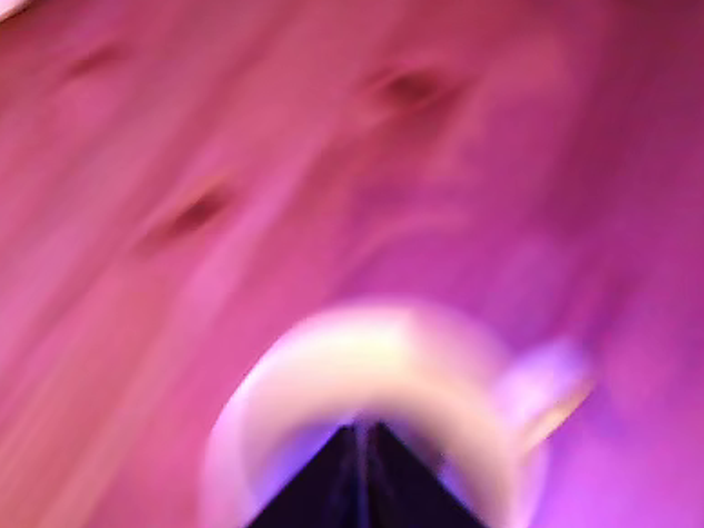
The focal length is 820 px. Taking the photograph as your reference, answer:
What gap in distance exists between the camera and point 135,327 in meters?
0.311

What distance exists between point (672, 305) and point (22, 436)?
0.240 meters

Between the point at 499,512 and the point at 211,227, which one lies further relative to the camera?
the point at 211,227

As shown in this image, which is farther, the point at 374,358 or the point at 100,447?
the point at 100,447

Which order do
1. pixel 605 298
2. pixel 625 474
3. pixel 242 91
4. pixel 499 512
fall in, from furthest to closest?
pixel 242 91, pixel 605 298, pixel 625 474, pixel 499 512

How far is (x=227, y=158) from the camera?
0.345 meters

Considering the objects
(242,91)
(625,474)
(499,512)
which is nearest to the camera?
(499,512)

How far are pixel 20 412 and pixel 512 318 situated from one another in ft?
0.602

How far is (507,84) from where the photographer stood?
356 mm

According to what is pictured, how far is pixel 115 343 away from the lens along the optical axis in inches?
12.15

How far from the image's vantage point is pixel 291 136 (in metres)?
0.349

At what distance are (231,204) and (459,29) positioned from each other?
0.431 ft

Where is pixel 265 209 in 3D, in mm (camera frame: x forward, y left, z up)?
(333, 35, 22)

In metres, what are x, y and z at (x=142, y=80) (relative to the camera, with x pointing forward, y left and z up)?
(0.366, 0.094, 0.082)

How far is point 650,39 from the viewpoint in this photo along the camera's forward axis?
0.364 metres

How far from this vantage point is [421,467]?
11.5 cm

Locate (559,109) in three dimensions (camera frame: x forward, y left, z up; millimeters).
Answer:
(349, -86, 65)

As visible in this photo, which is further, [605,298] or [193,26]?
[193,26]

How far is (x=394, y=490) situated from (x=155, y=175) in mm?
261

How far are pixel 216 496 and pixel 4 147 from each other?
18.1cm

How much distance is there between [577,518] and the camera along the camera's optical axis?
0.898ft

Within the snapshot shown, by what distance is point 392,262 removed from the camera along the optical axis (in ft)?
1.048

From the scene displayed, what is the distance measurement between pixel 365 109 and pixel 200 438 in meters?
0.155
